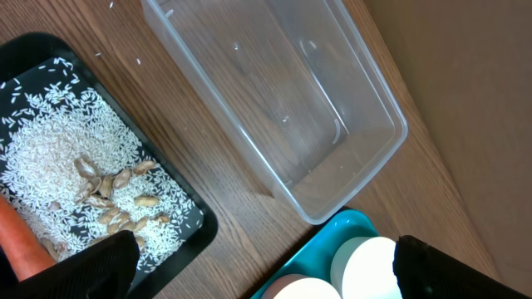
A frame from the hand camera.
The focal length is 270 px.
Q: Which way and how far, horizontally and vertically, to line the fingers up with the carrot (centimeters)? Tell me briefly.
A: Slide 22.1 cm left and 13.1 cm down.
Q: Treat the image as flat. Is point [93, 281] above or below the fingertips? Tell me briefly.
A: In the image, point [93, 281] is below the fingertips.
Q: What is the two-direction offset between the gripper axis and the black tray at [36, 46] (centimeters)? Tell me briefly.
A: Needs 22.2 cm left and 4.8 cm up to point at the black tray at [36, 46].
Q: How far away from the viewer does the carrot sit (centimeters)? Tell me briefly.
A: Depth: 25.1 cm.
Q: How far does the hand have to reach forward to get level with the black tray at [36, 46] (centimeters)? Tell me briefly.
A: 20.4 cm ahead.
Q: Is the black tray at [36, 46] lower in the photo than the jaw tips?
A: No.
